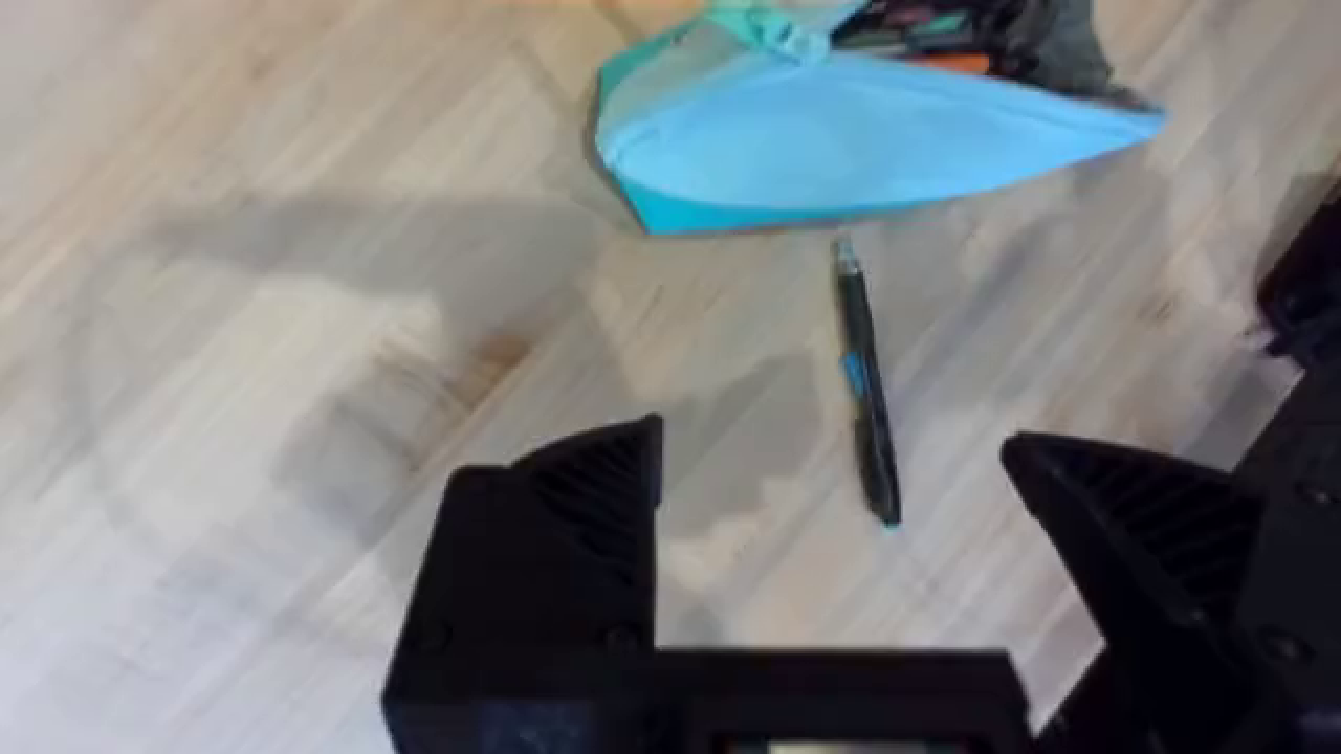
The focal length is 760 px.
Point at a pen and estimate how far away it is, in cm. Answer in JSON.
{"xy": [870, 382], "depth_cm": 36.7}
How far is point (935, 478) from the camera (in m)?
0.393
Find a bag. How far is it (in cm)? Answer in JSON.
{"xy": [839, 130], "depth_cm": 28.3}
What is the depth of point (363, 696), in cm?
31.3
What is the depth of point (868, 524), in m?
0.382
